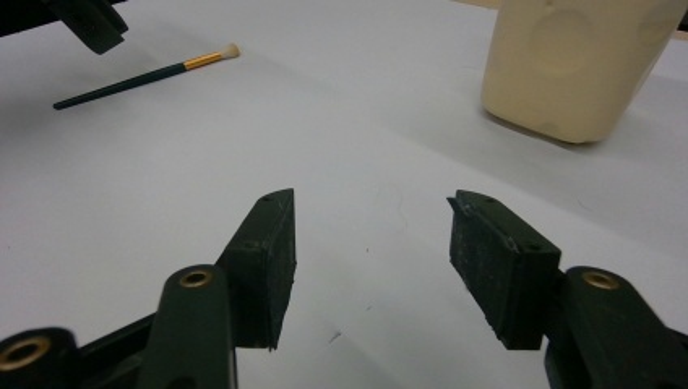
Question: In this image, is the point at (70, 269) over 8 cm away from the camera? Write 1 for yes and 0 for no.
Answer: 1

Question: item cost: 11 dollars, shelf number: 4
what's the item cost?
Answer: the item cost is 11 dollars.

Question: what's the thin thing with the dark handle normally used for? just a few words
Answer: painting or brushing

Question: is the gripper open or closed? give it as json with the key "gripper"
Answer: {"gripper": "open"}

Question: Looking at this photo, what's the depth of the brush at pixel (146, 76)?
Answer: 31.6 cm

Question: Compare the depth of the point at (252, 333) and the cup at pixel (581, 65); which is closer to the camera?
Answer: the point at (252, 333)

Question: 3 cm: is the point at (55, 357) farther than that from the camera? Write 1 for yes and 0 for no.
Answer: 1

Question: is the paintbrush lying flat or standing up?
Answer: it's lying flat on the white surface.

